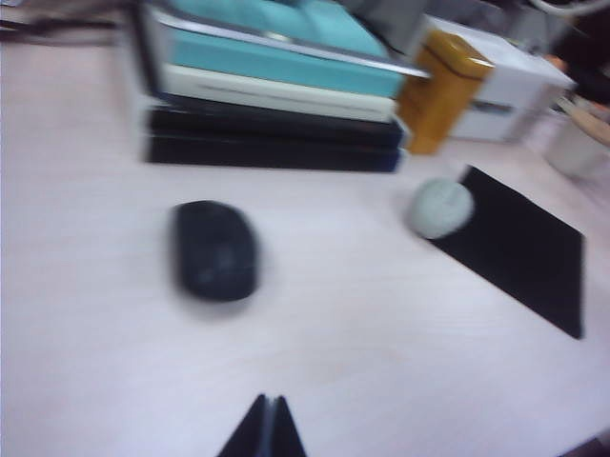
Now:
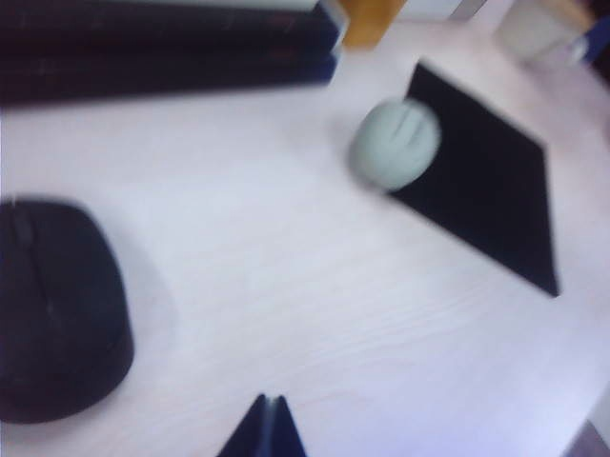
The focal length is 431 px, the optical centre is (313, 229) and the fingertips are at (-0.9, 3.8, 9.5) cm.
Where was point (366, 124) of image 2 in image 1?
[418, 192]
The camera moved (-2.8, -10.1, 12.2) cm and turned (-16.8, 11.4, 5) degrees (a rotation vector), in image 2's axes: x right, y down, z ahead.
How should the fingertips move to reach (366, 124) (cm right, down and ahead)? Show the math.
Match in image 1: (418, 192)
Lens distortion: small
Corrected for the turn = (418, 192) rotated by (16.8, -11.4, -5) degrees = (325, 54)
Shift in y = 54 - 124 = -70 px
Pixels from centre = 54 - 229 = -175 px
Depth = (focal length · move down - pixels from centre · move ahead) / shift = (431 · (-10.1) - (-175) · 12.2) / (-70) = (-4353.1 - (-2135)) / (-70) = -2218.1 / (-70) = 31.7 cm
Right of the camera = (x - centre x) · depth / focal length = (366 - 313) · 31.7 / 431 = 3.9 cm
Down from the camera = (y - centre y) · depth / focal length = (124 - 229) · 31.7 / 431 = -7.7 cm
Offset = (right, down, depth) - fingertips = (3.9, -7.7, 31.7) - (-0.9, 3.8, 9.5) = (4.8, -11.5, 22.2) cm
Would the fingertips close on that exact spot? no
